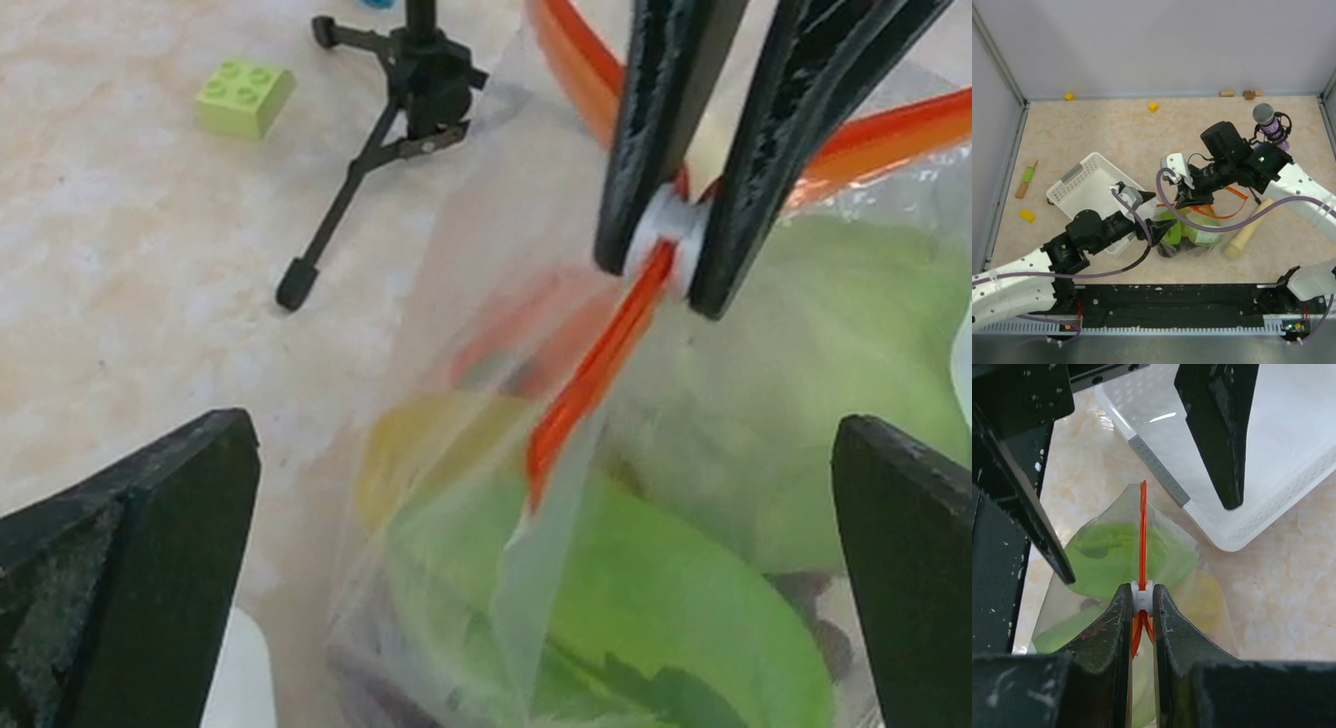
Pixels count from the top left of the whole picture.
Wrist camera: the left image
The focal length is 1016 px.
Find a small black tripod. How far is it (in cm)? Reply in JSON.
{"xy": [409, 101], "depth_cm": 45.1}
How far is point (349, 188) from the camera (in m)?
0.441
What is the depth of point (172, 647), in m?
0.118
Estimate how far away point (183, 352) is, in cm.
41.9
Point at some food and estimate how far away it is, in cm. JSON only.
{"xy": [628, 654], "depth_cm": 19.1}
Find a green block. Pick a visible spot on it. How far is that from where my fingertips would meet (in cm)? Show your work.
Where the fingertips would meet: pixel (536, 443), depth ≈ 14.9 cm
Green block: pixel (244, 99), depth ≈ 49.0 cm
Forward = object depth - fingertip depth = 49.0 - 14.9 = 34.1 cm
Right of the fingertips ≈ -14.1 cm
Down from the fingertips ≈ -12.2 cm
Straight-line distance = √(forward² + right² + down²) = √(34.1² + (-14.1)² + (-12.2)²) = 38.9 cm
